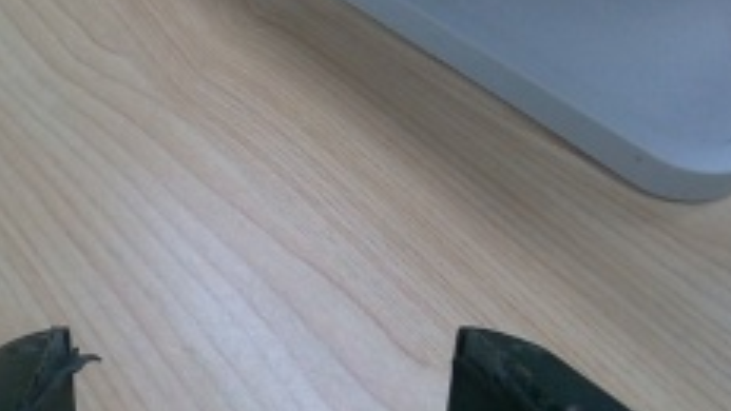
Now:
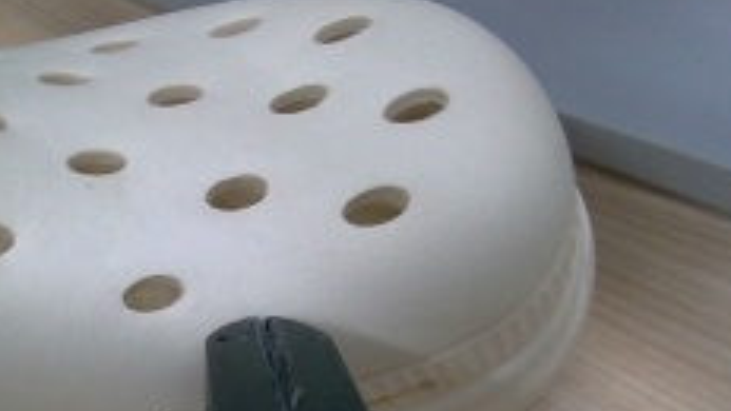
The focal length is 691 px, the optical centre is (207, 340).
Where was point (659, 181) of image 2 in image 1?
[581, 145]
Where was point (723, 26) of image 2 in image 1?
[663, 38]
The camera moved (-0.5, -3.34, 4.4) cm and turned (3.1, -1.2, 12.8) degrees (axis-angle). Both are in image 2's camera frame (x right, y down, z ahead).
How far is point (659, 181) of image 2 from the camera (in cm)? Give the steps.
Same point in image 1: (581, 145)
Lens distortion: small
Corrected for the turn = (581, 145) rotated by (-3.1, 1.2, -12.8) degrees = (545, 104)
Disparity in x = 545 − 659 = -114 px
Pixels from centre = 545 − 207 = 338 px
Depth = (focal length × move right − pixels from centre × move ahead) ÷ disparity = (691 × (-0.5) − 338 × 4.4) ÷ (-114) = (-345.5 − 1487.2) ÷ (-114) = -1832.7 ÷ (-114) = 16.1 cm
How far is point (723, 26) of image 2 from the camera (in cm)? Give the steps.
Same point in image 1: (663, 38)
Lens distortion: small
Corrected for the turn = (663, 38) rotated by (-3.1, 1.2, -12.8) degrees = (598, -15)
Disparity in x = 598 − 723 = -125 px
Pixels from centre = 598 − 207 = 391 px
Depth = (focal length × move right − pixels from centre × move ahead) ÷ disparity = (691 × (-0.5) − 391 × 4.4) ÷ (-125) = (-345.5 − 1720.4) ÷ (-125) = -2065.9 ÷ (-125) = 16.5 cm
